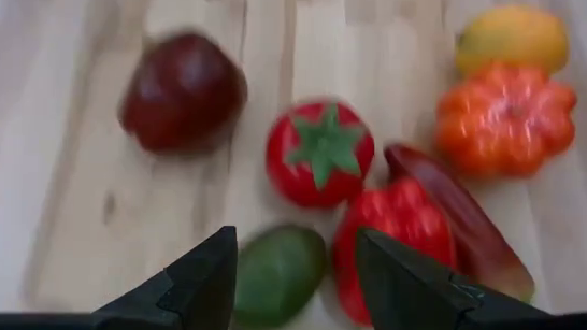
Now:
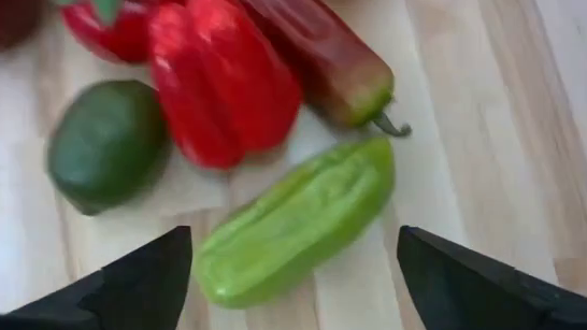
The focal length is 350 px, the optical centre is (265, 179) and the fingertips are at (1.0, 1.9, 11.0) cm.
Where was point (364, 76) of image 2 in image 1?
[513, 279]
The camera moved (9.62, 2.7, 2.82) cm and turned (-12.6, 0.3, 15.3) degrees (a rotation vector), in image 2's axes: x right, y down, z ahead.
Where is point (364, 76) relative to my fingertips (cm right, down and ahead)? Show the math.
In image 1: (513, 279)
Lens distortion: small
Without the rotation = (513, 279) rotated by (12.6, -0.3, -15.3) degrees = (513, 134)
Shift in x = 513 - 364 = 149 px
Pixels from centre = 513 - 265 = 248 px
Depth = (focal length × move right - pixels from centre × move ahead) / shift = (350 × 9.62 - 248 × 2.82) / 149 = (3367 - 699.36) / 149 = 2667.64 / 149 = 17.9 cm
Right of the camera = (x - centre x) × depth / focal length = (364 - 265) × 17.9 / 350 = 5.1 cm
Down from the camera = (y - centre y) × depth / focal length = (76 - 179) × 17.9 / 350 = -5.3 cm
Offset = (right, down, depth) - fingertips = (5.1, -5.3, 17.9) - (1.0, 1.9, 11.0) = (4.1, -7.2, 6.9) cm
Would the fingertips close on that exact spot? no
